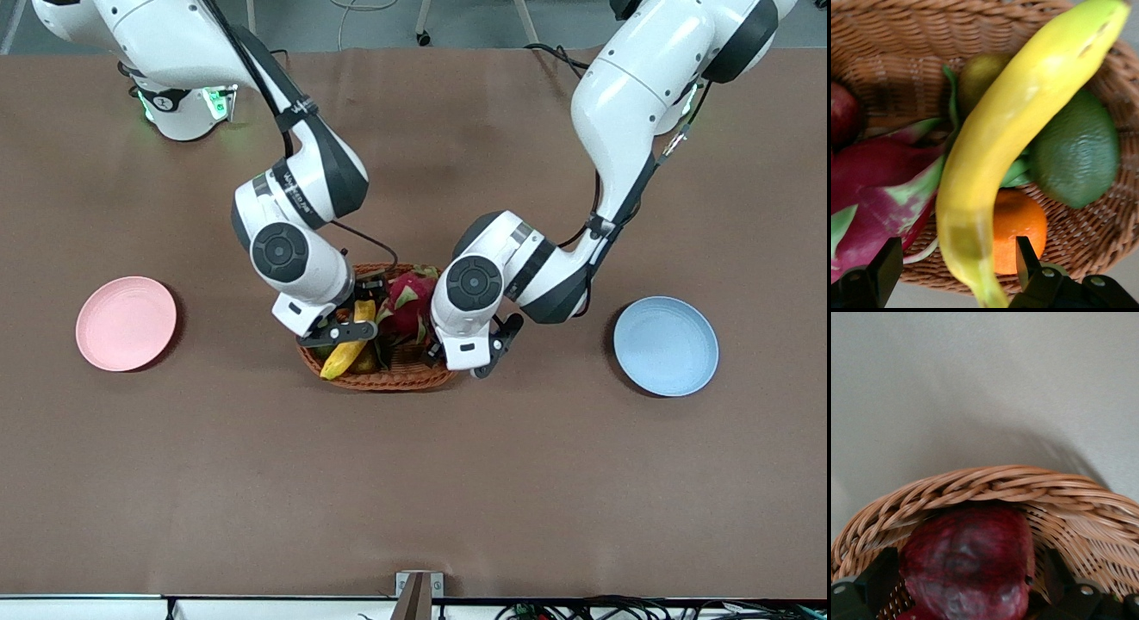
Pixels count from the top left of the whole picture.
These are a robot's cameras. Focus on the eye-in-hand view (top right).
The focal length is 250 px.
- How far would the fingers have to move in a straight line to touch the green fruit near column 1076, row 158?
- Roughly 9.5 cm
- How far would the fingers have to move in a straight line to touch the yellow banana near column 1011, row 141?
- Roughly 7.7 cm
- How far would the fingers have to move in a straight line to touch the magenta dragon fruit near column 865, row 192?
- Roughly 7.4 cm
